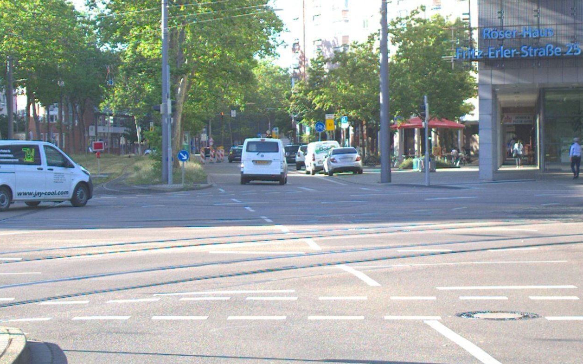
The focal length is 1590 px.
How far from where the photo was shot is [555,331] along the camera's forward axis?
13.4 m

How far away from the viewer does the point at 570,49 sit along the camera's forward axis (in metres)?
61.8

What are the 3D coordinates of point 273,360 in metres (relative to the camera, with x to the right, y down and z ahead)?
(-0.13, 1.29, 11.58)

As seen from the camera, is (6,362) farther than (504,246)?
No

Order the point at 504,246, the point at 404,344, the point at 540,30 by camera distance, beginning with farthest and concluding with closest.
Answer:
1. the point at 540,30
2. the point at 504,246
3. the point at 404,344

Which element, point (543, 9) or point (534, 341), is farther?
point (543, 9)

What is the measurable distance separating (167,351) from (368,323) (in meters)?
2.44

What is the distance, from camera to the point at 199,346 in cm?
1217

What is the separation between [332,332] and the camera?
1324cm

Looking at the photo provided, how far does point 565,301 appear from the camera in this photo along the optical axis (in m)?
15.8

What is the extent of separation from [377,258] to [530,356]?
1010 centimetres

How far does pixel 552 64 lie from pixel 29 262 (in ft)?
141

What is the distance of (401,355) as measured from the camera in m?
11.8

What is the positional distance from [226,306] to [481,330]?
121 inches

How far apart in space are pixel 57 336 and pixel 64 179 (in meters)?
30.2

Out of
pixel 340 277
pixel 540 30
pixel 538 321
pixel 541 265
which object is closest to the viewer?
pixel 538 321

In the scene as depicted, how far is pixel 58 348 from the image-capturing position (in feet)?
40.4

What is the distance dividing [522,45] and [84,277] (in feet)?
153

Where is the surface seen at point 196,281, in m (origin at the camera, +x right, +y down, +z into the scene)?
(-1.11, 1.16, 18.58)

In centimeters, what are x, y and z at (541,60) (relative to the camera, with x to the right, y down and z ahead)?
(1004, -486, 6385)

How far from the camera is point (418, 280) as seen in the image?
59.7 feet

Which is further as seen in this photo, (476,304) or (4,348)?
(476,304)

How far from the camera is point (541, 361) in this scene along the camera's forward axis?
1150 cm
